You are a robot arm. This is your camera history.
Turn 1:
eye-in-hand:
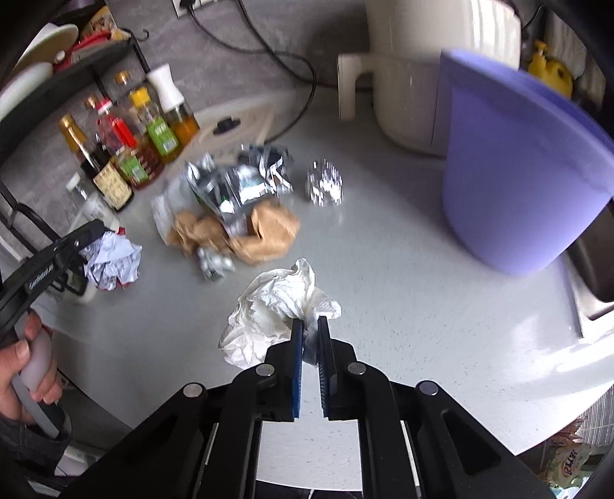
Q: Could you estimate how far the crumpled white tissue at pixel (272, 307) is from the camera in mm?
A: About 128 mm from the camera.
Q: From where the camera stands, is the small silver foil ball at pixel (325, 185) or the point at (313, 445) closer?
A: The point at (313, 445) is closer.
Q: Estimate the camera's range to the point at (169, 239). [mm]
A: Estimated at 228 mm.
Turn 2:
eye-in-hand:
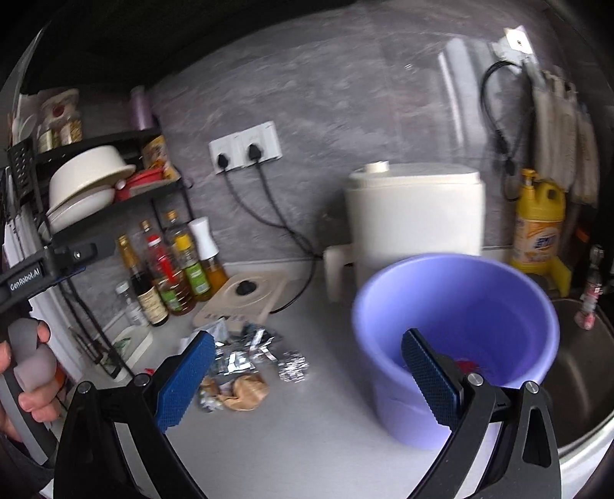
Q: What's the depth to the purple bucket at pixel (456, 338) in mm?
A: It's 262 mm away.
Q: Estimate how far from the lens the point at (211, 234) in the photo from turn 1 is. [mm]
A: I'd say 212 mm.
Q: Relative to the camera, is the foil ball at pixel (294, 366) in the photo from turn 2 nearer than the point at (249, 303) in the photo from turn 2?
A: Yep
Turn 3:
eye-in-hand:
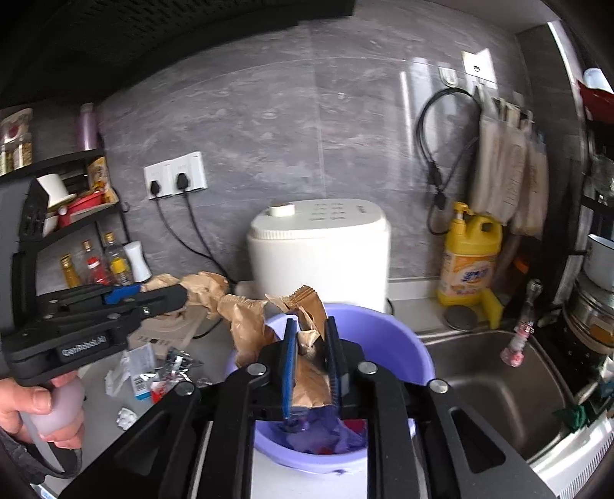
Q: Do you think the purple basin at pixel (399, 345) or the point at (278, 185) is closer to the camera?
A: The purple basin at pixel (399, 345) is closer.
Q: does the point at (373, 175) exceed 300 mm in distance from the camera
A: Yep
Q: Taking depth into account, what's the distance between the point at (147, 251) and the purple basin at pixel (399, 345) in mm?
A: About 659 mm apart.
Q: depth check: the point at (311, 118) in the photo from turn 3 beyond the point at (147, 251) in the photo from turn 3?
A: Nope
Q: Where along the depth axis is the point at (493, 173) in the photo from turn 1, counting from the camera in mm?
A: About 113 mm.
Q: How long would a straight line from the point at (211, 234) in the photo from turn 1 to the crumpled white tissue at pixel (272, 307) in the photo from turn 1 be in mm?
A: They're about 124 mm apart.
